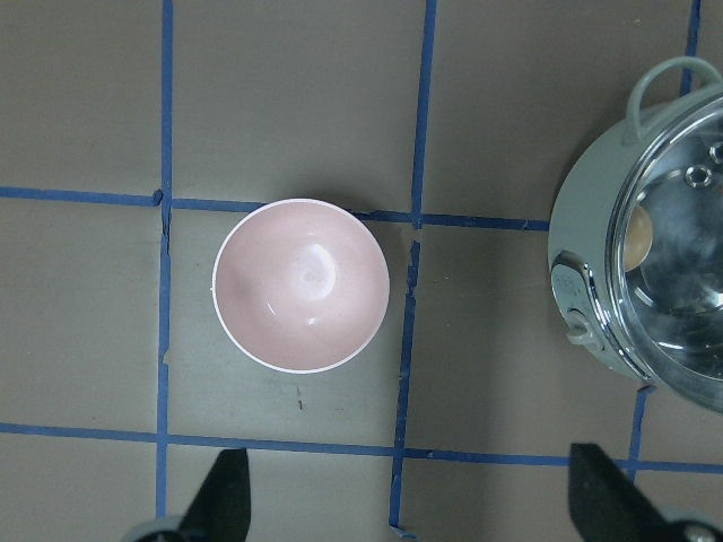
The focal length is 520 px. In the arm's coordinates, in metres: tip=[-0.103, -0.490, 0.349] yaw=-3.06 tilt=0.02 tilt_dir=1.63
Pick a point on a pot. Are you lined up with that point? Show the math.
Pot: pixel (636, 247)
Spot straight below the gripper: (378, 295)
Gap right in the picture ~ 0.212 m
Gap up in the picture ~ 0.043 m
Picture right, in the arm's axes = (cos(yaw), sin(yaw)) = (cos(-3.06), sin(-3.06)) = (-0.997, -0.082)
Picture up, in the arm's axes = (-sin(yaw), cos(yaw)) = (0.082, -0.997)
Move = gap right * picture right + gap up * picture up = 0.212 * (-0.997, -0.082) + 0.043 * (0.082, -0.997) = (-0.208, -0.060) m
Goal = tip + move = (-0.103, -0.490) + (-0.208, -0.060) = (-0.311, -0.550) m
Length of the move = sqrt((-0.208)**2 + (-0.060)**2) = 0.216 m
Lined up (within 0.02 m)? 0.216 >= 0.02, so no
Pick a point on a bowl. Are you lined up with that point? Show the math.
Bowl: pixel (299, 288)
Spot straight below the gripper: (378, 295)
Gap right in the picture ~ -0.075 m
Gap up in the picture ~ 0.001 m
Picture right, in the arm's axes = (cos(yaw), sin(yaw)) = (cos(-3.06), sin(-3.06)) = (-0.997, -0.082)
Picture up, in the arm's axes = (-sin(yaw), cos(yaw)) = (0.082, -0.997)
Move = gap right * picture right + gap up * picture up = -0.075 * (-0.997, -0.082) + 0.001 * (0.082, -0.997) = (0.075, 0.005) m
Goal = tip + move = (-0.103, -0.490) + (0.075, 0.005) = (-0.028, -0.485) m
Length of the move = sqrt(0.075**2 + 0.005**2) = 0.075 m
Lined up (within 0.02 m)? 0.075 >= 0.02, so no
